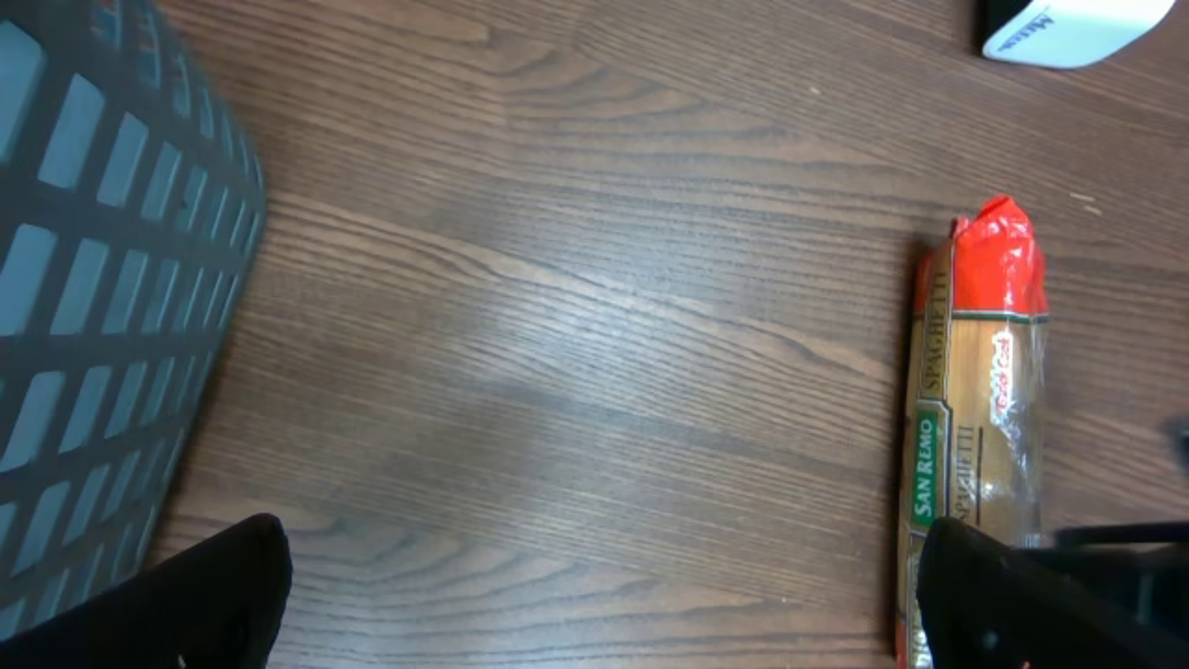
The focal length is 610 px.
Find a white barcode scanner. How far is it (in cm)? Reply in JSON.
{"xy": [1050, 34], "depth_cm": 36.8}
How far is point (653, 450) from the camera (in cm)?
35.5
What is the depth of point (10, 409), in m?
0.15
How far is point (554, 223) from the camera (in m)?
0.34
